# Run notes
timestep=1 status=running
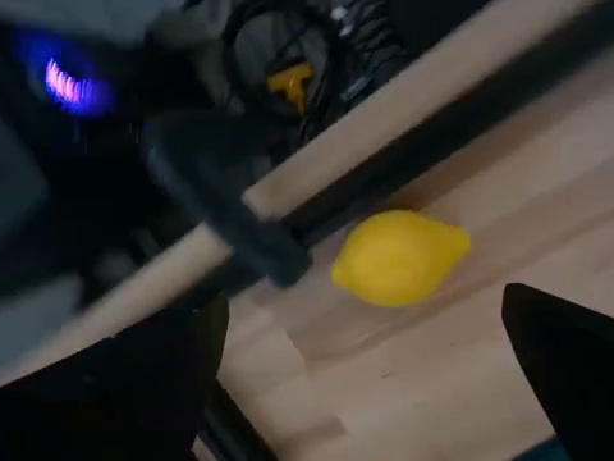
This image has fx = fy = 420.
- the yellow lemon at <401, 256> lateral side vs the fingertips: right
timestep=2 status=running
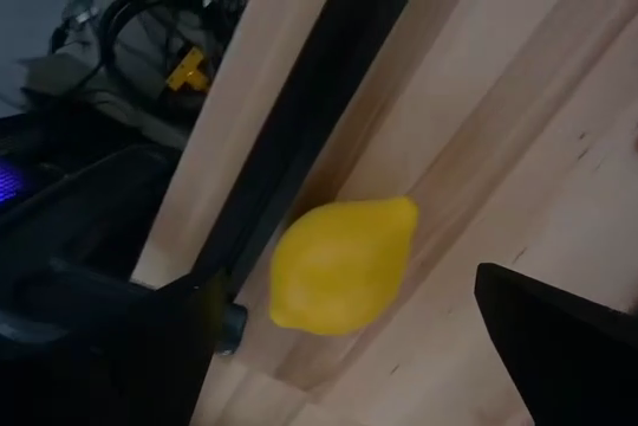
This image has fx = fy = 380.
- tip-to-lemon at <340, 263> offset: left: 0.4 centimetres; up: 0.2 centimetres; forward: 1.0 centimetres
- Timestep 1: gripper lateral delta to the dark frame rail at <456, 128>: right: 4.2 centimetres
